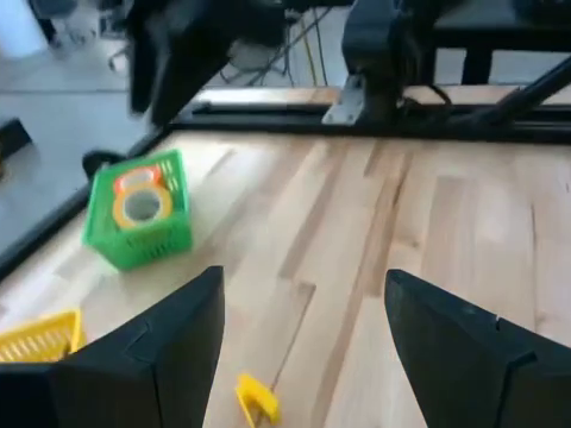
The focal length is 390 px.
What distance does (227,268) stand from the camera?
404 mm

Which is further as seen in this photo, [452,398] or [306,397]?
[306,397]

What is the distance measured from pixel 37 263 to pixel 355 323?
395 millimetres

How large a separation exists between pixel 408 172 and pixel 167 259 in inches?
12.35

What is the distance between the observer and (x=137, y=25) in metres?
0.265

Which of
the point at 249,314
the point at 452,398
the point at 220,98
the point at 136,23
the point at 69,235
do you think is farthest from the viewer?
the point at 220,98

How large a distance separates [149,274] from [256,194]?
17.0 cm

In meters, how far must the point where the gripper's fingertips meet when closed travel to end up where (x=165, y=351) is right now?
0.054

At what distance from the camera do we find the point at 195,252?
433 mm

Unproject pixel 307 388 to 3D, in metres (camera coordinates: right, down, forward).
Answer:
(0.016, 0.133, 0.293)

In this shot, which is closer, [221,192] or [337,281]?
[337,281]

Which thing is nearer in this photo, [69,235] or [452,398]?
[452,398]

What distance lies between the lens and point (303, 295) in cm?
35.9

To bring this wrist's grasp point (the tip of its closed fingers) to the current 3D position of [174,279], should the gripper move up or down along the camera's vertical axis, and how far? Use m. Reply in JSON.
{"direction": "down", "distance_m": 0.050}

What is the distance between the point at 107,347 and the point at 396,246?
36.3 cm

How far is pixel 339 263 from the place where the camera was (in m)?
0.386

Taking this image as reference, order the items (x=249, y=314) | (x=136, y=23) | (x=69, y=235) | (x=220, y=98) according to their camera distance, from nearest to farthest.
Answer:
1. (x=136, y=23)
2. (x=249, y=314)
3. (x=69, y=235)
4. (x=220, y=98)

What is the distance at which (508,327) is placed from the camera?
0.072 metres

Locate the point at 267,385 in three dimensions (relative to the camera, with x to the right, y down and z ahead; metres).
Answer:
(-0.015, 0.134, 0.298)

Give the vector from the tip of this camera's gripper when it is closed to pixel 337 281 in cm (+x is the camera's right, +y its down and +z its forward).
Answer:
(4.3, 4.4, 26.0)

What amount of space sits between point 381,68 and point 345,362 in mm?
360

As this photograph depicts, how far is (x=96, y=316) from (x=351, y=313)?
0.823ft

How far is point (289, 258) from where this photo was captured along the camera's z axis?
402 millimetres

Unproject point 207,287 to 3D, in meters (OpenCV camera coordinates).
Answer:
(-0.019, 0.017, 0.091)

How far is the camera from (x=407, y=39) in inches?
19.19

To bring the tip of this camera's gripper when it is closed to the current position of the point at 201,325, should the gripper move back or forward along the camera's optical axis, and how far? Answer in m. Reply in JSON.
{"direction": "back", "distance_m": 0.028}

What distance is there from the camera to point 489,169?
0.479 m
